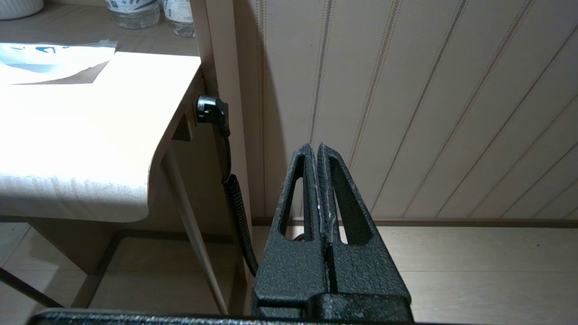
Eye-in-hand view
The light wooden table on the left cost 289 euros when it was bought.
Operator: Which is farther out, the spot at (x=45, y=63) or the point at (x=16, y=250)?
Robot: the point at (x=16, y=250)
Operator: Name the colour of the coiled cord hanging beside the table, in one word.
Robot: Black
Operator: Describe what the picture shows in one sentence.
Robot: A dark gripper points toward a pale panelled wall and light floor, with a light wooden table and a plug on a coiled cord to its left.
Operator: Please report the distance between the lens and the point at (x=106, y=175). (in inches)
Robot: roughly 9.7 in
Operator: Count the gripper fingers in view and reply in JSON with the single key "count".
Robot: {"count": 2}
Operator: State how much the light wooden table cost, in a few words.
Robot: 289 euros
